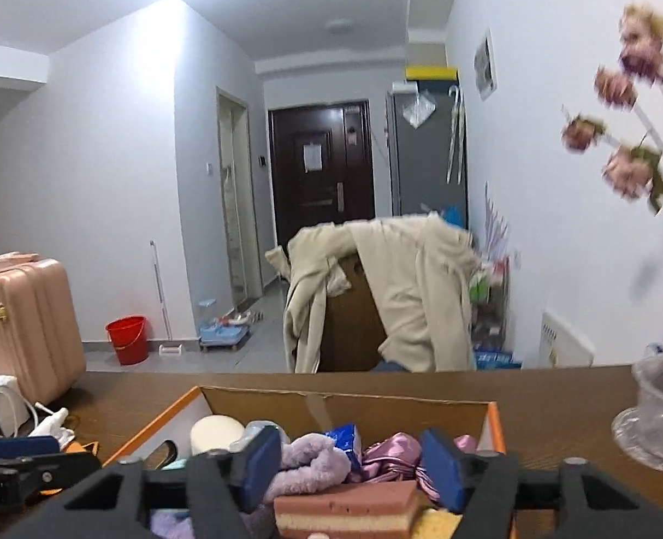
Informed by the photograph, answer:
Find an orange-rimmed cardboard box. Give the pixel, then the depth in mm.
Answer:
(497, 425), 313 mm

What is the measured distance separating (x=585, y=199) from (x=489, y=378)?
2.552 feet

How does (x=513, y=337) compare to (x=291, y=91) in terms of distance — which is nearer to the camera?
(x=513, y=337)

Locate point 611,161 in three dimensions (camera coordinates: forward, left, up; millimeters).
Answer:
(446, -374, 166)

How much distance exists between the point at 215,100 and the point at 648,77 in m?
3.50

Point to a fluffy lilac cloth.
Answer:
[306,466]

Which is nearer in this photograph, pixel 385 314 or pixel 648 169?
pixel 648 169

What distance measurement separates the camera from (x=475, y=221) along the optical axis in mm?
2618

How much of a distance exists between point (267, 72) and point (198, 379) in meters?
4.53

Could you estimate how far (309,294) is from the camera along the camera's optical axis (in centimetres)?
110.5

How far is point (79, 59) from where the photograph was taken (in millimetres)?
2541

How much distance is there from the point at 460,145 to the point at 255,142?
2.36m

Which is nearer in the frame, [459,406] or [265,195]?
[459,406]

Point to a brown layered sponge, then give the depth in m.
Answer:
[347,510], 0.247 m

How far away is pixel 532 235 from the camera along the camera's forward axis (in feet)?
4.99

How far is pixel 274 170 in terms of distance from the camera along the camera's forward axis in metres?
4.77

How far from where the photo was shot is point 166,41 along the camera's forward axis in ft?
8.11

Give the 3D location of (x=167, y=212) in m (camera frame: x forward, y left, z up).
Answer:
(2.705, 1.157, 0.437)

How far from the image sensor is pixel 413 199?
2.97 m

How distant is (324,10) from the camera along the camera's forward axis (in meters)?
3.10
